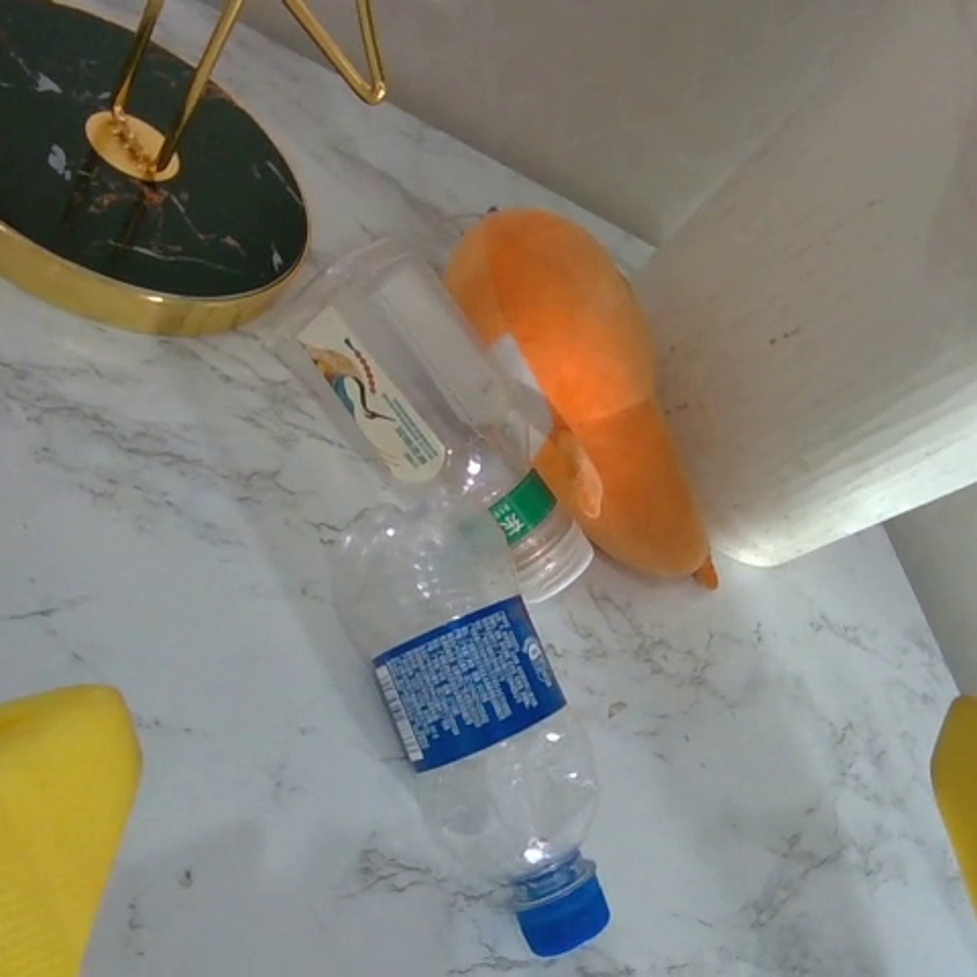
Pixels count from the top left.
> What forward advance puts the fingertips level with the blue-capped bottle seen at <428, 601>? In cm, please.
approx. 14.2 cm
> Which way to the blue-capped bottle seen at <428, 601> from the tool tip, left or right?
left
